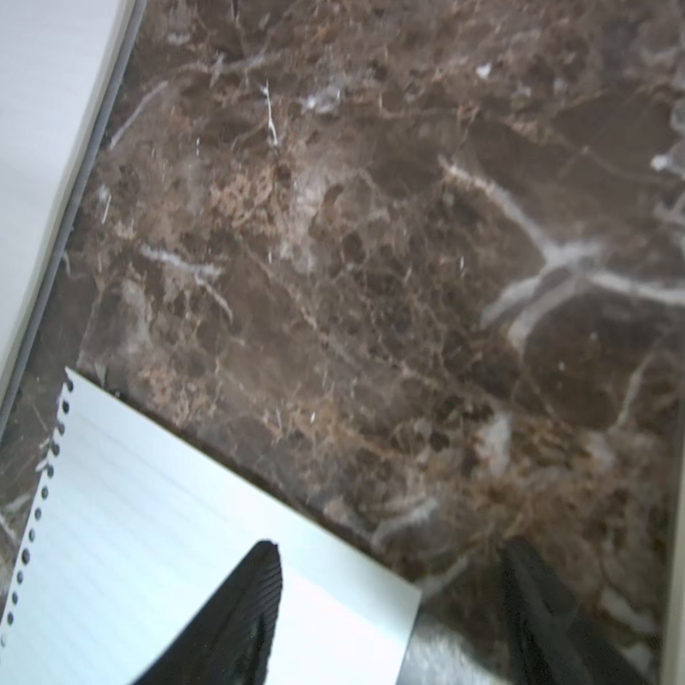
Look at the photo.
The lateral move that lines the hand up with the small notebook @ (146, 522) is 9.4 cm left.
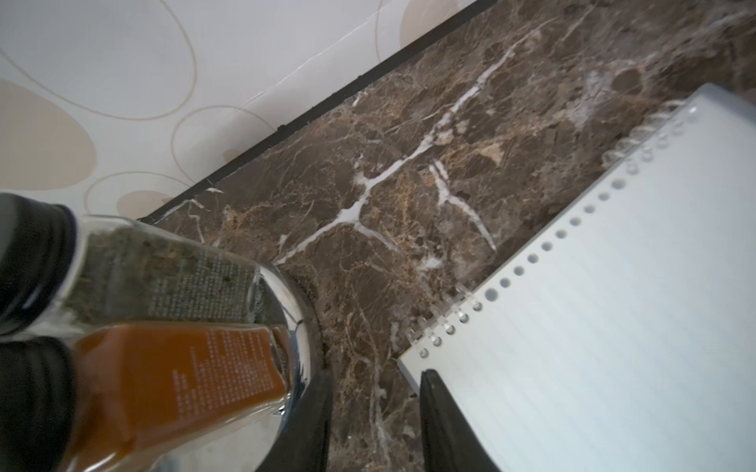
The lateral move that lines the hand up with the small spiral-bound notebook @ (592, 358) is 10.6 cm right.
